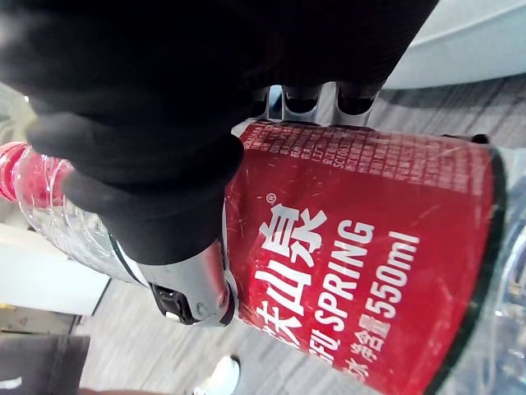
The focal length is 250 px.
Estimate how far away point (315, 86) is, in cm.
9.4
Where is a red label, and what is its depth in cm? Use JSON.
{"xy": [357, 225], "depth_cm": 7.2}
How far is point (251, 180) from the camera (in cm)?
8.3
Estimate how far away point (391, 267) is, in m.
0.067
